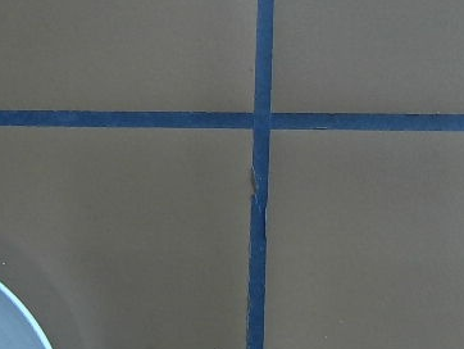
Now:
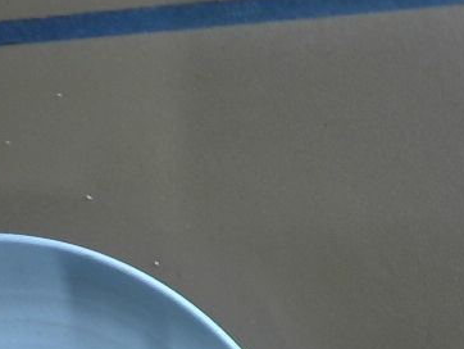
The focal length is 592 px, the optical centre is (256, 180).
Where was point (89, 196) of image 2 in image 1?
out of view
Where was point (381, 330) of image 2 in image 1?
[124, 312]
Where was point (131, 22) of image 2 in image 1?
[1, 119]
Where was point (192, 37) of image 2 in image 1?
[36, 132]
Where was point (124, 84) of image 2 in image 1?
out of view
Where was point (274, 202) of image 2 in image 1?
[73, 233]
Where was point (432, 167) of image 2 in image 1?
[163, 222]
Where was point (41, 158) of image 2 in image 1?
out of view
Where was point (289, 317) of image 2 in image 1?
[74, 300]
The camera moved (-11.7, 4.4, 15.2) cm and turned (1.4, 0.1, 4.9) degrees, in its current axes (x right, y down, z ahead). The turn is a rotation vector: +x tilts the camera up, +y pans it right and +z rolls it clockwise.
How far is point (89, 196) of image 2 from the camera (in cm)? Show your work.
In image 1: out of view, so can't triangulate
Estimated depth ≈ 22.0 cm
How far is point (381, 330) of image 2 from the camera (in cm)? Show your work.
In image 1: (124, 312)
Lens distortion: small
Corrected for the turn = (124, 312) rotated by (-1.4, -0.1, -4.9) degrees = (135, 338)
Parallax in x = 135 − 381 = -246 px
Pixels from centre = 135 − 256 = -121 px
Depth = (focal length × move right − pixels from centre × move ahead) ÷ parallax = (592 × (-11.7) − (-121) × 15.2) ÷ (-246) = (-6926.4 − (-1839.2)) ÷ (-246) = -5087.2 ÷ (-246) = 20.7 cm
